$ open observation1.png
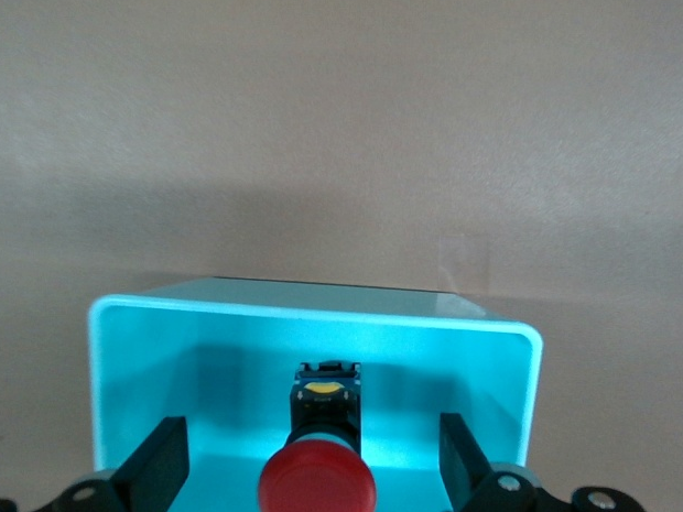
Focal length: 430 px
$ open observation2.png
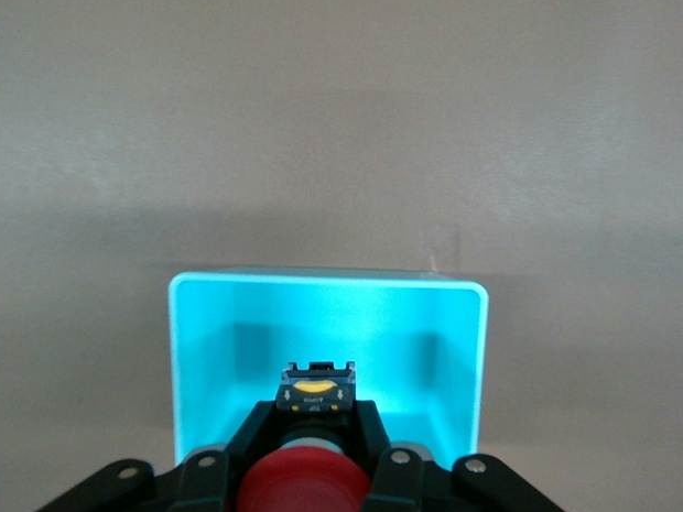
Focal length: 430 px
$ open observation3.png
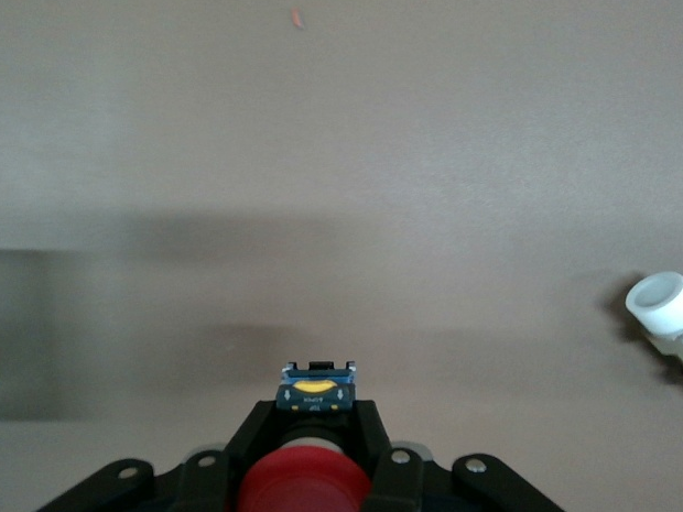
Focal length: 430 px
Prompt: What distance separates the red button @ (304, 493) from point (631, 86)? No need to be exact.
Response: approx. 29 centimetres

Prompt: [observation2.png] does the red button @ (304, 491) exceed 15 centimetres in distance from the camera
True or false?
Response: false

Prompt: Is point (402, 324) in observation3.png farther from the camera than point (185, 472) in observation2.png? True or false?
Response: true

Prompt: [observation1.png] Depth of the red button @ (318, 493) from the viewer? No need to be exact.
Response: approx. 13 centimetres

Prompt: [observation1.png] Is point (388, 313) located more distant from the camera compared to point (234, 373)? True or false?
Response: false

